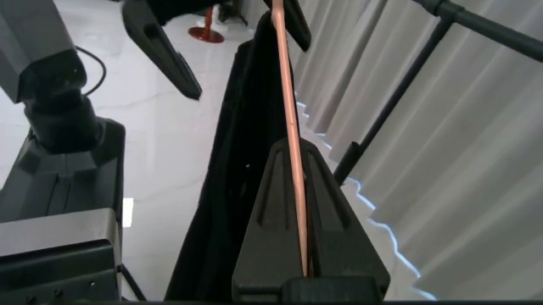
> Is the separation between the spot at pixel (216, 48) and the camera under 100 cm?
No.
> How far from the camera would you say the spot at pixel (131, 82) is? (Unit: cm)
193.6
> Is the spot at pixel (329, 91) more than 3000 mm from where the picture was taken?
No.
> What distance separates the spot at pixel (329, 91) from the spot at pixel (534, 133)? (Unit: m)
1.218
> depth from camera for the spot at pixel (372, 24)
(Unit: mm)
1543
